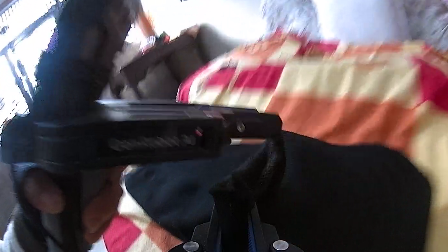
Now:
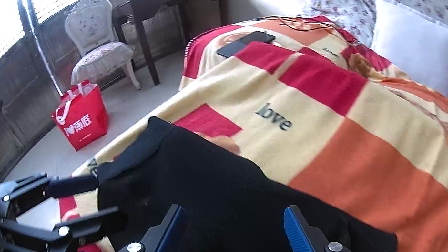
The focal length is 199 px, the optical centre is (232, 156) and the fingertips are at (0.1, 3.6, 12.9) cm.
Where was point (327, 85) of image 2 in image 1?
[261, 78]
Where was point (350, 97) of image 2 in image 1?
[275, 78]
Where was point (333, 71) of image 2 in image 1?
[263, 68]
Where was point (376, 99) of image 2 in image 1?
[292, 71]
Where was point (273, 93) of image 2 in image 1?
[230, 97]
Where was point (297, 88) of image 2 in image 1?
[244, 88]
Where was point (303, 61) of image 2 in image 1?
[245, 69]
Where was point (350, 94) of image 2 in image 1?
[275, 77]
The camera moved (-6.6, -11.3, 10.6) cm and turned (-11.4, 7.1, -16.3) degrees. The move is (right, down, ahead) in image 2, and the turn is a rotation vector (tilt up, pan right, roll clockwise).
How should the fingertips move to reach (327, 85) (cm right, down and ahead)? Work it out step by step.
In image 1: (261, 78)
Lens distortion: too large to triangulate
Estimated depth ≈ 23.8 cm
Right of the camera ≈ 13.0 cm
Down from the camera ≈ -9.7 cm
Offset = (right, down, depth) − fingertips = (13.0, -9.7, 23.8) − (0.1, 3.6, 12.9) = (12.9, -13.3, 10.9) cm
Would the fingertips close on that exact spot? no
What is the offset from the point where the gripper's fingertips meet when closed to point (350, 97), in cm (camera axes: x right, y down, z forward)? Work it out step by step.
In image 1: (275, 78)
Lens distortion: too large to triangulate
Estimated depth ≈ 21.8 cm
Right of the camera ≈ 15.3 cm
Down from the camera ≈ -7.7 cm
Offset = (right, down, depth) − fingertips = (15.3, -7.7, 21.8) − (0.1, 3.6, 12.9) = (15.2, -11.3, 8.9) cm
Would the fingertips close on that exact spot? no
